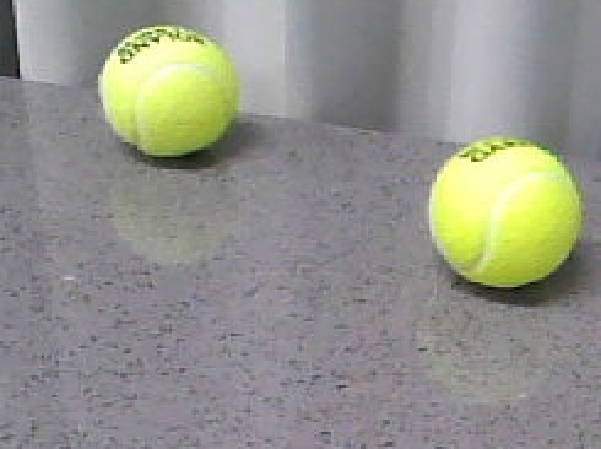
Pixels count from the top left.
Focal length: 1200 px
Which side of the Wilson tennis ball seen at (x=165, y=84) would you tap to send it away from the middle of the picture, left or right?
Right
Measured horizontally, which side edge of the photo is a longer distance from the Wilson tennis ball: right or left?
Right
